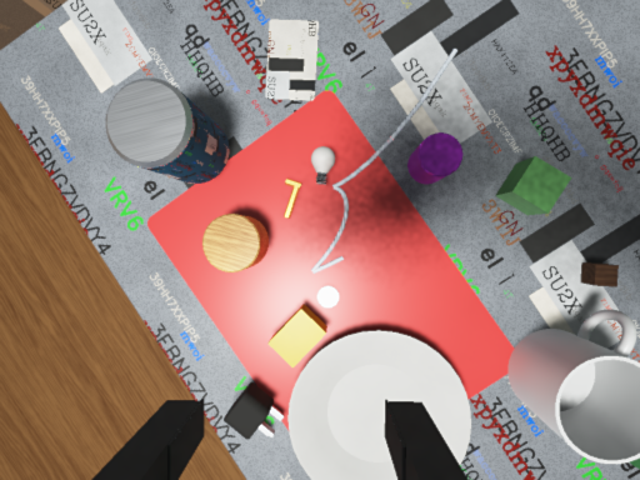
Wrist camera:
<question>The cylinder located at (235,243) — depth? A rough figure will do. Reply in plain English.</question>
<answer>Measured from the camera, the cylinder located at (235,243) is 36 cm away.</answer>
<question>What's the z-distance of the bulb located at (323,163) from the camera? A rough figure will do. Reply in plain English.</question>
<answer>Measured from the camera, the bulb located at (323,163) is 38 cm away.</answer>
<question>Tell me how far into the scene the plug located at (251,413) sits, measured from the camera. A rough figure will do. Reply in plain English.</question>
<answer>The range from the camera to the plug located at (251,413) is 37 cm.</answer>
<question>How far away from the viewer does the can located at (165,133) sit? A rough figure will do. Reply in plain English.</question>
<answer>From the lens, the can located at (165,133) is about 30 cm away.</answer>
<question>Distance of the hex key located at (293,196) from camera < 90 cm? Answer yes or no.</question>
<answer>Yes.</answer>
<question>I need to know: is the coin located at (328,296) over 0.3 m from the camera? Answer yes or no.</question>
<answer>Yes.</answer>
